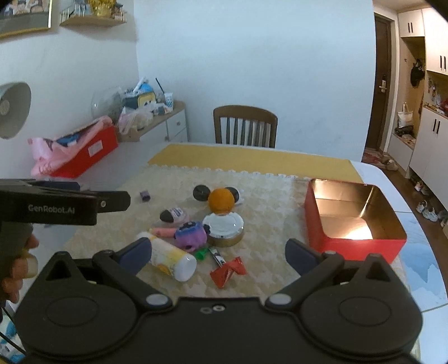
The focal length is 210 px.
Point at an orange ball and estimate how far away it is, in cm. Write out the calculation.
Position in the image: (221, 201)
Edge pixels: (208, 202), (234, 199)
Span in pixels = √((234 − 208)² + (202 − 199)²) = 26 px
Physical span ≈ 5.2 cm
Depth = focal length × physical span ÷ span in pixels = 210 × 5.2 ÷ 26 = 42.0 cm
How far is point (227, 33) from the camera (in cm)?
101.1
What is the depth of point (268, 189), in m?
0.499
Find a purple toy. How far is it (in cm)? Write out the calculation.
Position in the image: (190, 237)
Edge pixels: (184, 224), (195, 250)
Span in pixels = √((195 − 184)² + (250 − 224)²) = 28 px
Physical span ≈ 4.7 cm
Depth = focal length × physical span ÷ span in pixels = 210 × 4.7 ÷ 28 = 35.2 cm
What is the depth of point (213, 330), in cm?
4.5
